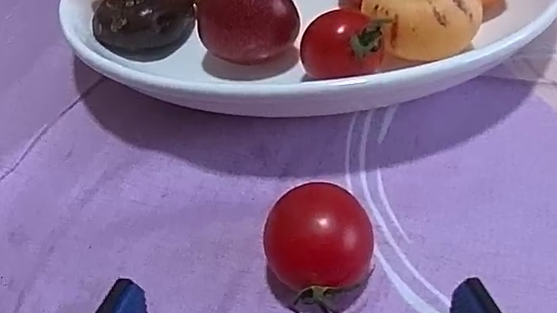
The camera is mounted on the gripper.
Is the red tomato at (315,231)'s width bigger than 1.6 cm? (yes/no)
Yes

